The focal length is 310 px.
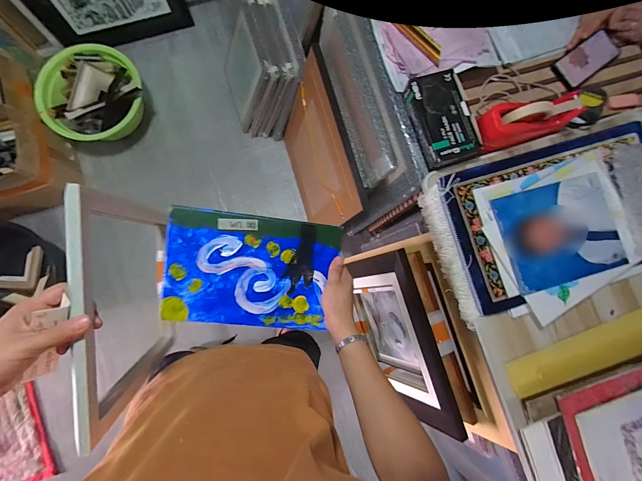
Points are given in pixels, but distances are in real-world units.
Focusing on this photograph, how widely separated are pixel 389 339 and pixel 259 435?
2.898 ft

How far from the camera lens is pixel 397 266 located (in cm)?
80.9

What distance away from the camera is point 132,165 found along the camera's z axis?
55.71 inches

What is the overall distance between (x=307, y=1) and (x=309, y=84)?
9.15 inches

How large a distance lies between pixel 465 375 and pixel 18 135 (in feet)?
5.282

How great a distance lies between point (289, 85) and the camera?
1.110m

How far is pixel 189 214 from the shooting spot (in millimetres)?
520

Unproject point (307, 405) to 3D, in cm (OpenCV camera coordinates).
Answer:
(-1.9, 23.2, 44.0)

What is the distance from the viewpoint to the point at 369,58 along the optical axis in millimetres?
745

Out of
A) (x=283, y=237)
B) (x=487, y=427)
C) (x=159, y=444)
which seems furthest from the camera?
(x=487, y=427)

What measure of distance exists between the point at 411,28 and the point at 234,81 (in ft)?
2.909

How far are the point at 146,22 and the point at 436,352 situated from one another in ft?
5.748

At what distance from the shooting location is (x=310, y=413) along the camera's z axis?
42.4 centimetres

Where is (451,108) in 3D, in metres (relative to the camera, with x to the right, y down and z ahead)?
(0.269, -0.273, 0.646)

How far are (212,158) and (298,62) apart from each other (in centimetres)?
60.8

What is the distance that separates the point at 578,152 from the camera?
2.217 ft

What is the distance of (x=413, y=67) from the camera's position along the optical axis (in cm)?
69.2

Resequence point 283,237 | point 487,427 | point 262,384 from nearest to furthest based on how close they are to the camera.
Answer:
point 262,384 → point 283,237 → point 487,427

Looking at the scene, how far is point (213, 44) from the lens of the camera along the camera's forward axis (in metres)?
1.428

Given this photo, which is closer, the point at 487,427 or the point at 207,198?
the point at 487,427

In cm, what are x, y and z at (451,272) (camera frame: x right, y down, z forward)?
(26.5, 6.5, 64.0)

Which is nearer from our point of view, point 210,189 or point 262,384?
point 262,384
